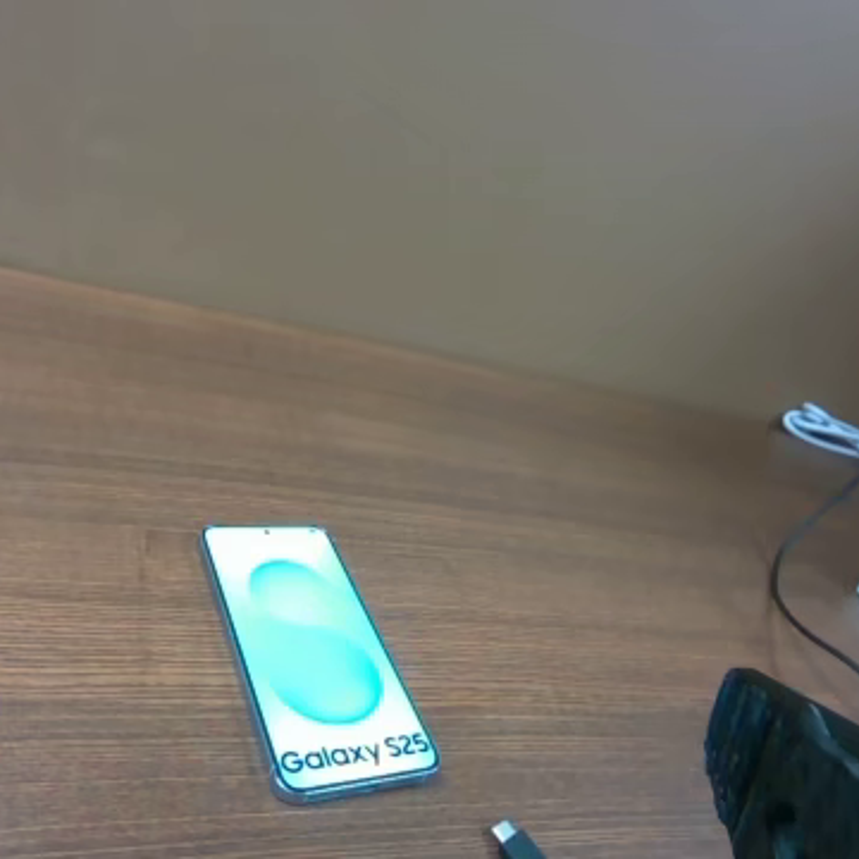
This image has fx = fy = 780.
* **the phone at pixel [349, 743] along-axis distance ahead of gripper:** 14.6 cm
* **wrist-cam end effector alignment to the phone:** 0.2 cm to the right / 16.9 cm down
